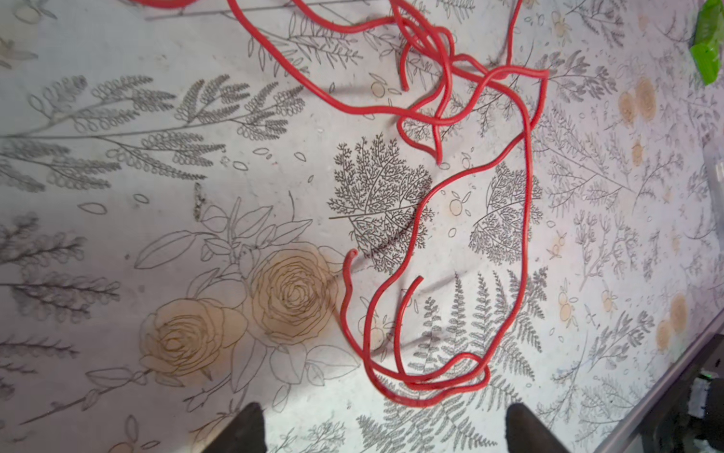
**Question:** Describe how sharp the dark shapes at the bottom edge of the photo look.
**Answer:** They look blurry and out of focus.

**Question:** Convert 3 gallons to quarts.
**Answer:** 12 quarts

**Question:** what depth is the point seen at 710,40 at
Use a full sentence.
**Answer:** The distance from the camera to the point seen at 710,40 comes out to 31.0cm.

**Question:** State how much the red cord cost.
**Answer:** Can't tell from the photo.

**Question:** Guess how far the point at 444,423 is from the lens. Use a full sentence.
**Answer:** The distance between the lens and the point at 444,423 is 16.7cm.

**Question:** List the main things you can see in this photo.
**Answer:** Red cords on a white surface printed with flowers and leaves, a bright green object at the upper right, and dark gripper tips at the bottom edge.

